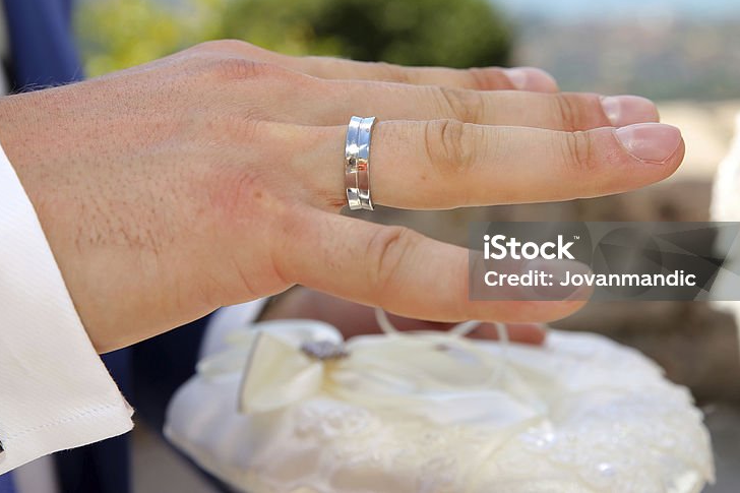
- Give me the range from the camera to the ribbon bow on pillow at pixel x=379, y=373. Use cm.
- Approx. 38.5 cm.
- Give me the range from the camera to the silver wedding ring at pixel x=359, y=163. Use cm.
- Approx. 32.1 cm.
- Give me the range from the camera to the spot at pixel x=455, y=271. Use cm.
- Approx. 30.0 cm.
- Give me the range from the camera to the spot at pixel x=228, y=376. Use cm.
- Approx. 39.5 cm.
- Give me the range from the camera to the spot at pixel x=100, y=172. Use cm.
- Approx. 31.1 cm.
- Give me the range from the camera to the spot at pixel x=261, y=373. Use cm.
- Approx. 37.9 cm.
